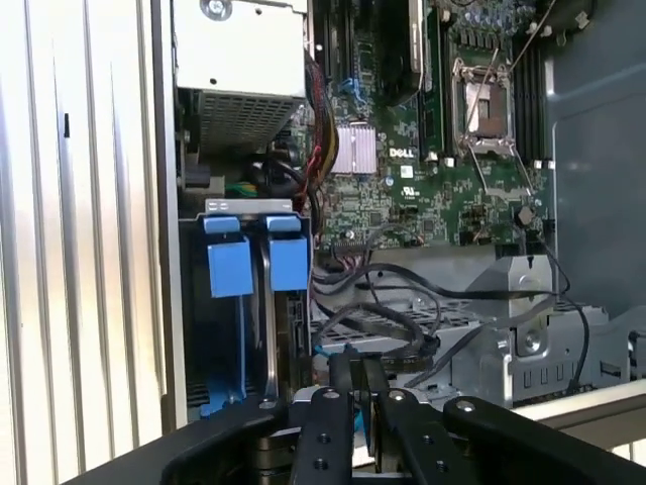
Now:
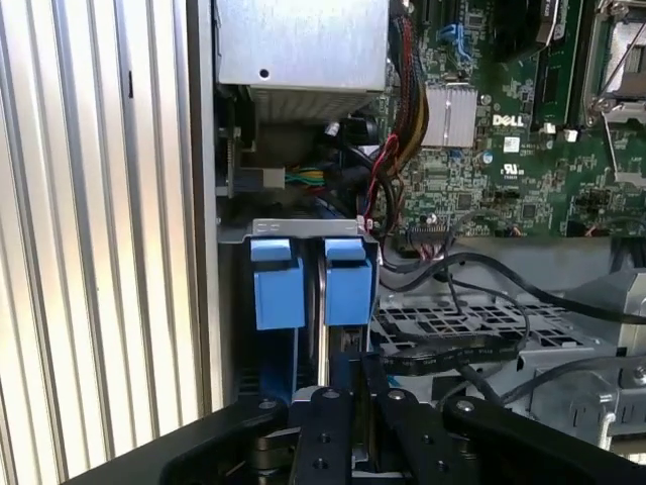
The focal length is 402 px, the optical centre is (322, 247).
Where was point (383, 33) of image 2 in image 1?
[300, 58]
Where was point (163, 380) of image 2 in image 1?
[97, 418]
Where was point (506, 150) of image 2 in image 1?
[403, 176]
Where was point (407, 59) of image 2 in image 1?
[318, 95]
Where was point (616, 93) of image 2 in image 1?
[476, 132]
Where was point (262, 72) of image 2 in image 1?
[212, 80]
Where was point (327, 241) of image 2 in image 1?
[268, 219]
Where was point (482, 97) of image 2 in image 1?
[379, 134]
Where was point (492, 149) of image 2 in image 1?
[391, 175]
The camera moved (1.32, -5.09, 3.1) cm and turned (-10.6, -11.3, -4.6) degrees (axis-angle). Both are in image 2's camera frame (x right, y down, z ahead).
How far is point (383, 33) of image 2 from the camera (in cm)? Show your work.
In image 1: (300, 58)
Lens distortion: small
Without the rotation = (300, 58) rotated by (10.6, 11.3, 4.6) degrees = (403, -44)
Shift in y = -44 - 33 = -77 px
Pixels from centre = -44 - 247 = -291 px
Depth = (focal length * move down - pixels from centre * move ahead) / shift = (402 * (-5.09) - (-291) * 3.1) / (-77) = (-2046.18 - (-902.1)) / (-77) = -1144.08 / (-77) = 14.9 cm
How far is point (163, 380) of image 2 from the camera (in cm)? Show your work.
In image 1: (97, 418)
Lens distortion: small
Without the rotation = (97, 418) rotated by (10.6, 11.3, 4.6) degrees = (192, 313)
Shift in y = 313 - 380 = -67 px
Pixels from centre = 313 - 247 = 66 px
Depth = (focal length * move down - pixels from centre * move ahead) / shift = (402 * (-5.09) - 66 * 3.1) / (-67) = (-2046.18 - 204.6) / (-67) = -2250.78 / (-67) = 33.6 cm
